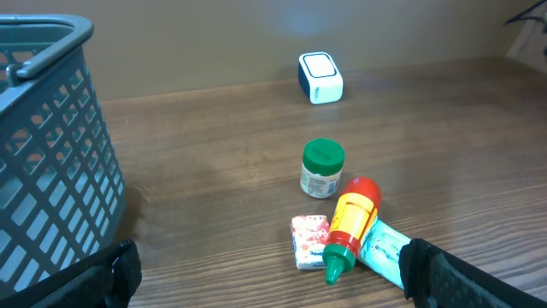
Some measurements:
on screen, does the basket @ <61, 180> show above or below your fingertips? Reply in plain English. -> The basket @ <61, 180> appears above the fingertips in the camera image.
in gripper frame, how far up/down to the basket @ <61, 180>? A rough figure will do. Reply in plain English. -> The up/down offset of the basket @ <61, 180> from the tool axis, in the gripper's own frame, is 73 millimetres down.
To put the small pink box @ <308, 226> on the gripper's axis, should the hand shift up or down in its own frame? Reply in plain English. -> For pointing at the small pink box @ <308, 226>, the required vertical shift in the gripper frame is down.
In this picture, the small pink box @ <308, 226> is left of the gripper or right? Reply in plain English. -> The small pink box @ <308, 226> is positioned to the gripper's right.
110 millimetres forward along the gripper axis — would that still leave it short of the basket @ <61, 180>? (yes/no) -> yes
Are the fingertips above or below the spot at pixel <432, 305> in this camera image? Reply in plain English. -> In the camera image, the fingertips are above the spot at pixel <432, 305>.
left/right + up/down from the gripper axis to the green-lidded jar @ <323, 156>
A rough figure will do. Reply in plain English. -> The sideways and vertical offset from the gripper's axis to the green-lidded jar @ <323, 156> is 77 millimetres right and 124 millimetres down.
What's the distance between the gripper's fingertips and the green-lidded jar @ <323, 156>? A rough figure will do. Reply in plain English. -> The Euclidean distance from the gripper fingertips to the green-lidded jar @ <323, 156> is 353 millimetres.
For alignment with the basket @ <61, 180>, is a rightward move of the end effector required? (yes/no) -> no
